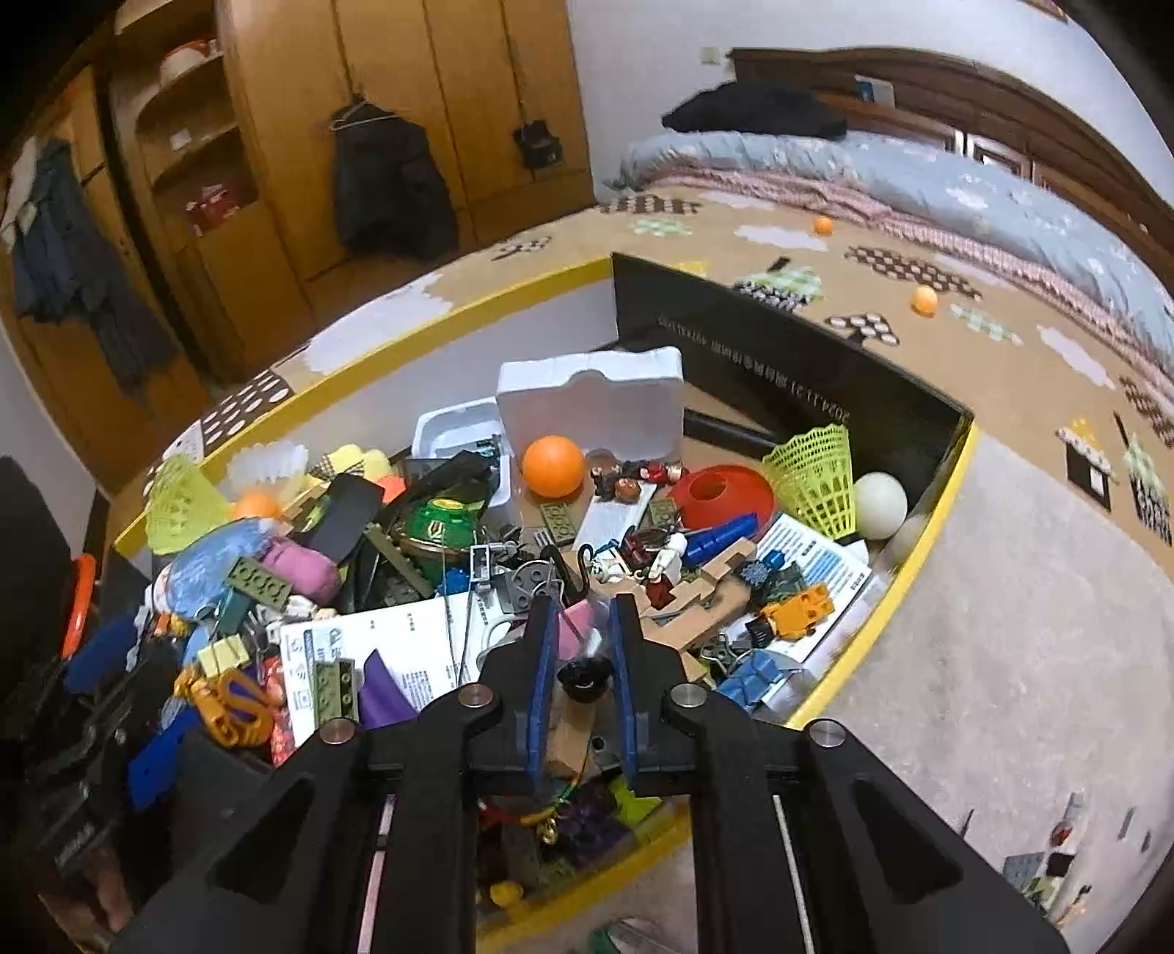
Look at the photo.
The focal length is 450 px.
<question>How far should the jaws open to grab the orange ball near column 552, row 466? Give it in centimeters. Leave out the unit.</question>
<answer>4</answer>
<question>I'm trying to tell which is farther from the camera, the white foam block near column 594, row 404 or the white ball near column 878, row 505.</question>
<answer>white foam block</answer>
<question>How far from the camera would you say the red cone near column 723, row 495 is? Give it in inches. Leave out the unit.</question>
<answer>9</answer>
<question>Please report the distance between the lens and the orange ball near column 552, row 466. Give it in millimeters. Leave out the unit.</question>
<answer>269</answer>
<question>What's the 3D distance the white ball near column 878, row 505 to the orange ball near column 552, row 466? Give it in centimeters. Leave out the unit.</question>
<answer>19</answer>
